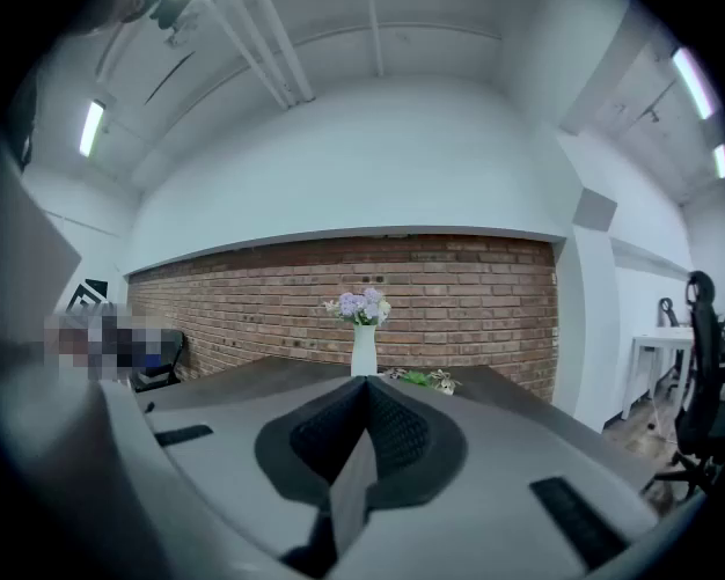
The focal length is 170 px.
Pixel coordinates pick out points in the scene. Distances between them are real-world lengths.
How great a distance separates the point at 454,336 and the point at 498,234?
0.558m

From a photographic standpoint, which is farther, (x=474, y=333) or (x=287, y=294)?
(x=287, y=294)

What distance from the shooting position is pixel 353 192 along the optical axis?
0.811m

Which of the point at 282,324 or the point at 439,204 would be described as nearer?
the point at 439,204

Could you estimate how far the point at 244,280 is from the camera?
3.392 ft

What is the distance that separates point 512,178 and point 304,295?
1313mm

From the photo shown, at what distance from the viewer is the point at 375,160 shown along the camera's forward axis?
2.663ft

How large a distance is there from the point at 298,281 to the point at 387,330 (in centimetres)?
55.6

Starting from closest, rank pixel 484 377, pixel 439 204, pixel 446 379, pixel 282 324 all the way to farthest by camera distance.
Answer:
pixel 446 379, pixel 484 377, pixel 439 204, pixel 282 324

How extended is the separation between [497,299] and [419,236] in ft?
1.681

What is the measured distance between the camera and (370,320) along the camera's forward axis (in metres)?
0.551

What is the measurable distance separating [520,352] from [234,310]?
1716 millimetres

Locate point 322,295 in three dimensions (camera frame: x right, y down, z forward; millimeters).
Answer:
(-213, 31, 919)

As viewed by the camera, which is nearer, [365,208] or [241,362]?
[365,208]

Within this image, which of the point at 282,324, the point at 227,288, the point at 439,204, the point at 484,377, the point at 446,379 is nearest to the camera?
the point at 446,379

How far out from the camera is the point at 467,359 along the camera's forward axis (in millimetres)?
740

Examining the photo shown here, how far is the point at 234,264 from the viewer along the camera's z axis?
1.070 m

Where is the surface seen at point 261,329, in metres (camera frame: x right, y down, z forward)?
(-0.616, 0.238, 0.967)

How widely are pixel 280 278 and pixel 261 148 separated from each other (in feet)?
3.378

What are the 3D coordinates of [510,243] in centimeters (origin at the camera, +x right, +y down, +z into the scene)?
(79.7, -25.3, 76.0)

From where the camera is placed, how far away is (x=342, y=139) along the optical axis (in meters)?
0.872

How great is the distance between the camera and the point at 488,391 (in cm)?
46.2

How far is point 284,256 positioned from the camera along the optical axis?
0.995 meters
